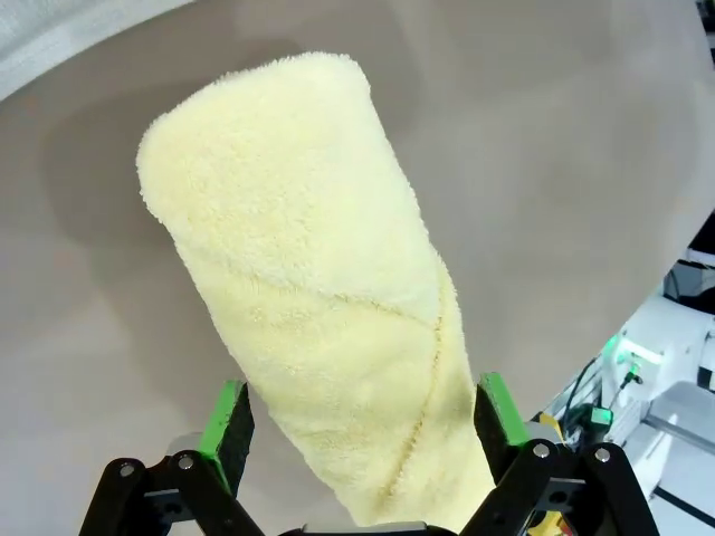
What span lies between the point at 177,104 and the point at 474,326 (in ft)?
0.631

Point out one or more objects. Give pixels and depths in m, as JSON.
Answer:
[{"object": "yellow towel", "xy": [325, 303], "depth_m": 0.116}]

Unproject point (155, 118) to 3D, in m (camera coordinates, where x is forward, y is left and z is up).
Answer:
(0.142, 0.081, 0.063)

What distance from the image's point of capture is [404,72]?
0.183 meters

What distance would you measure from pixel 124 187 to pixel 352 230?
0.099 metres

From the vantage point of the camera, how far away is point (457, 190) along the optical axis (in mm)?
207

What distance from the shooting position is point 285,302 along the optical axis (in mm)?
114

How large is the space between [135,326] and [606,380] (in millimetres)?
650

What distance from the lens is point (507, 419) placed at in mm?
108

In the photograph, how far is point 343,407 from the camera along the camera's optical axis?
128 mm

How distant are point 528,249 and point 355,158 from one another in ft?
0.548

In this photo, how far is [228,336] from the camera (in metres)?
0.123

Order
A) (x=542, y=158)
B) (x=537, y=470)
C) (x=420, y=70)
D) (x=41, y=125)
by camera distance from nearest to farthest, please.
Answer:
1. (x=537, y=470)
2. (x=41, y=125)
3. (x=420, y=70)
4. (x=542, y=158)

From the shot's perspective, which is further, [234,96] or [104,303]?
[104,303]

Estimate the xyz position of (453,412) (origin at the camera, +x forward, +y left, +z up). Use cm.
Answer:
(14.3, -3.6, -5.2)

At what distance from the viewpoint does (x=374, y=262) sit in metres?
0.118

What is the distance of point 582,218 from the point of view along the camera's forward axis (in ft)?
0.844

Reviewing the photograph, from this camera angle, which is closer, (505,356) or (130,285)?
(130,285)
